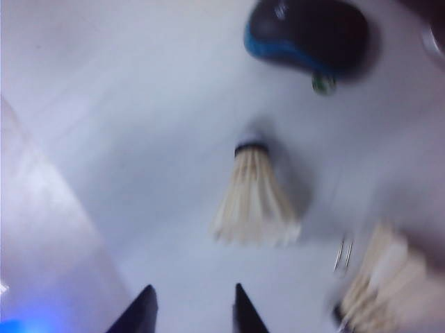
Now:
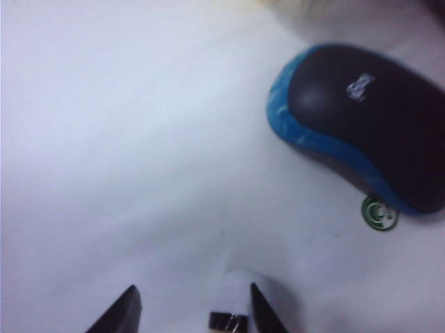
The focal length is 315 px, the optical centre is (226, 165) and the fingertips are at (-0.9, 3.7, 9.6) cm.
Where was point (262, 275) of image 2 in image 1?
[260, 128]
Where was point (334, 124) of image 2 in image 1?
[274, 35]
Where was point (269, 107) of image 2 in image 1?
[244, 40]
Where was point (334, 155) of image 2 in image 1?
[281, 54]
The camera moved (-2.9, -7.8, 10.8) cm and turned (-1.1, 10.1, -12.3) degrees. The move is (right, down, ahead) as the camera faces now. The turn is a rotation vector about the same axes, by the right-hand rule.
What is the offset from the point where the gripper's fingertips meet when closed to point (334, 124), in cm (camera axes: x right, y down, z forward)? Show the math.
Match in image 1: (274, 35)
Lens distortion: small
Without the rotation = (274, 35) rotated by (1.1, -10.1, 12.3) degrees = (246, 38)
Parallax in x = 246 - 334 = -88 px
Pixels from centre = 246 - 226 = 20 px
Depth = (focal length * move right - pixels from centre * move ahead) / parallax = (315 * (-2.9) - 20 * 10.8) / (-88) = (-913.5 - 216) / (-88) = -1129.5 / (-88) = 12.8 cm
Right of the camera = (x - centre x) * depth / focal length = (334 - 226) * 12.8 / 315 = 4.4 cm
Down from the camera = (y - centre y) * depth / focal length = (124 - 165) * 12.8 / 315 = -1.7 cm
From the fingertips = (right, down, depth) - fingertips = (4.4, -1.7, 12.8) - (-0.9, 3.7, 9.6) = (5.3, -5.4, 3.2) cm
Is that point where the fingertips would close? no
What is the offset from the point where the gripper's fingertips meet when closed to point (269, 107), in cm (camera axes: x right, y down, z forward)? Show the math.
Match in image 1: (244, 40)
Lens distortion: small
Without the rotation = (244, 40) rotated by (1.1, -10.1, 12.3) degrees = (216, 34)
Parallax in y = 34 - 107 = -73 px
Pixels from centre = 34 - 165 = -131 px
Depth = (focal length * move down - pixels from centre * move ahead) / parallax = (315 * (-7.8) - (-131) * 10.8) / (-73) = (-2457 - (-1414.8)) / (-73) = -1042.2 / (-73) = 14.3 cm
Right of the camera = (x - centre x) * depth / focal length = (269 - 226) * 14.3 / 315 = 2.0 cm
Down from the camera = (y - centre y) * depth / focal length = (107 - 165) * 14.3 / 315 = -2.6 cm
From the fingertips = (right, down, depth) - fingertips = (2.0, -2.6, 14.3) - (-0.9, 3.7, 9.6) = (2.9, -6.3, 4.7) cm
Is that point where the fingertips would close? no
